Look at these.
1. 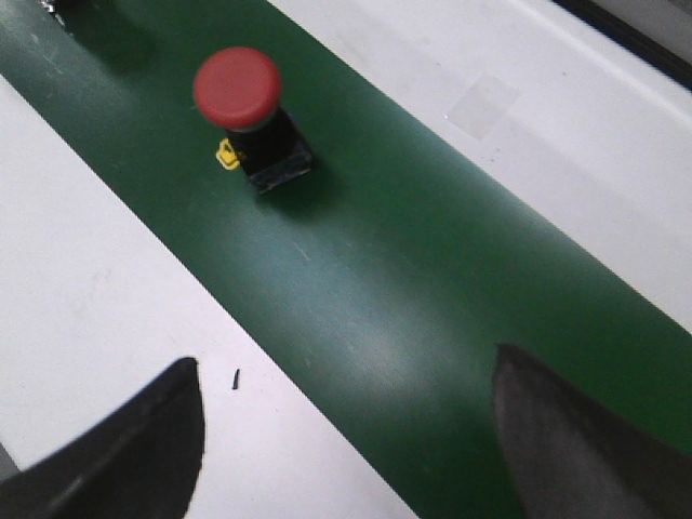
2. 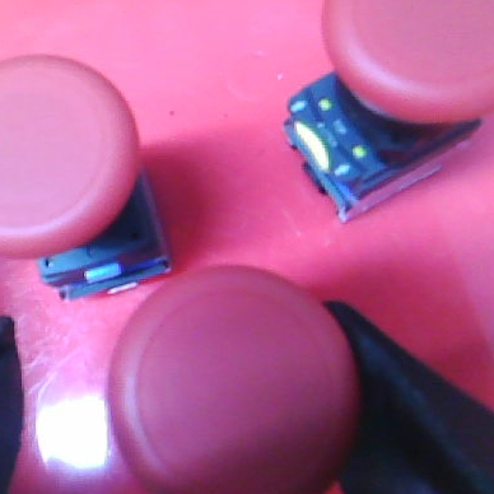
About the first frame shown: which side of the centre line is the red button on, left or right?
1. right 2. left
2.
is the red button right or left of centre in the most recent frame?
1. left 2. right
2.
